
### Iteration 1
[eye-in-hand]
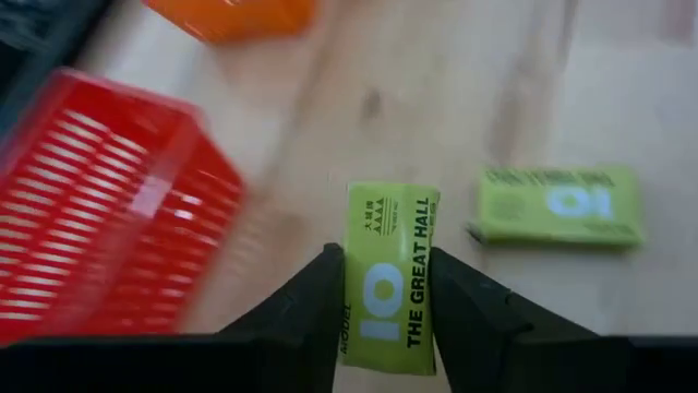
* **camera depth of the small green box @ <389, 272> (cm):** 9

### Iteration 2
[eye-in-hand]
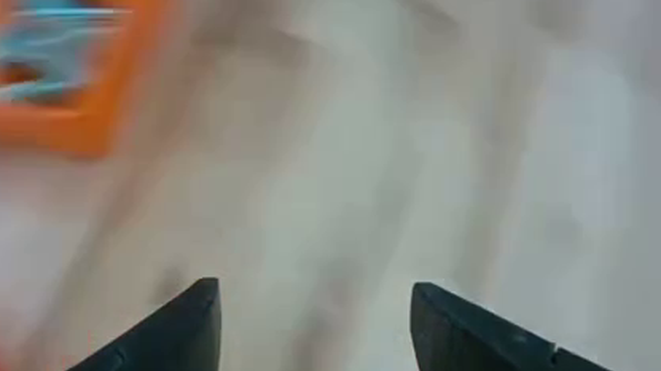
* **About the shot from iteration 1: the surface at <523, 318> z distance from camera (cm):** 6
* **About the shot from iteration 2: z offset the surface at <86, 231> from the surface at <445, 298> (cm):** 15
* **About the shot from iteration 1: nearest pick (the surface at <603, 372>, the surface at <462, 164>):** surface at <603, 372>
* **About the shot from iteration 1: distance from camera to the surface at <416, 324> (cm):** 9
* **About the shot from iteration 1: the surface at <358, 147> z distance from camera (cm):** 19
